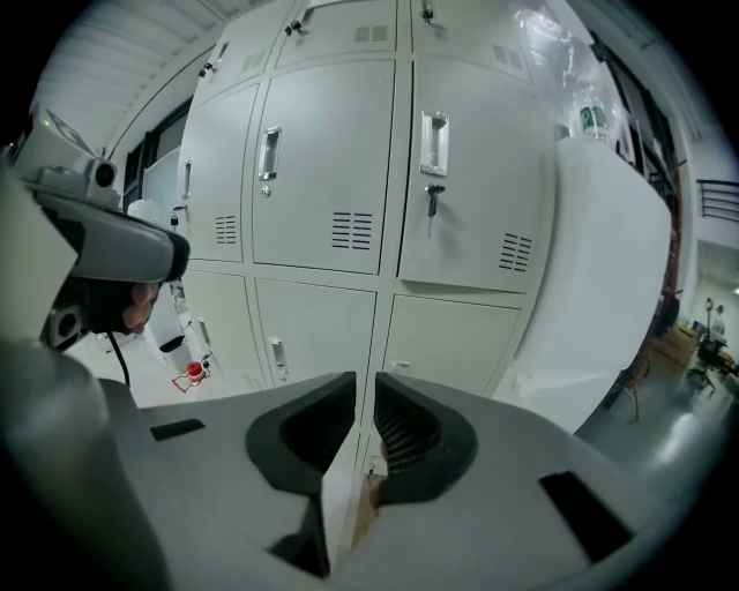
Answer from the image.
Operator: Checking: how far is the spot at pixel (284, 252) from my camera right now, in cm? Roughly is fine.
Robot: approx. 32 cm
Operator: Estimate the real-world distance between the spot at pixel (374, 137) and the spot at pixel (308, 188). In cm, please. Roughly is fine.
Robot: approx. 14 cm
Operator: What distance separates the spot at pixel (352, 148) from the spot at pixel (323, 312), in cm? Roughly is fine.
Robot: approx. 31 cm
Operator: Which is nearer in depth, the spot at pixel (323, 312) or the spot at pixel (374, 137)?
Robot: the spot at pixel (374, 137)
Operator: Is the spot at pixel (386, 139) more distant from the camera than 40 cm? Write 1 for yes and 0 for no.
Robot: 0
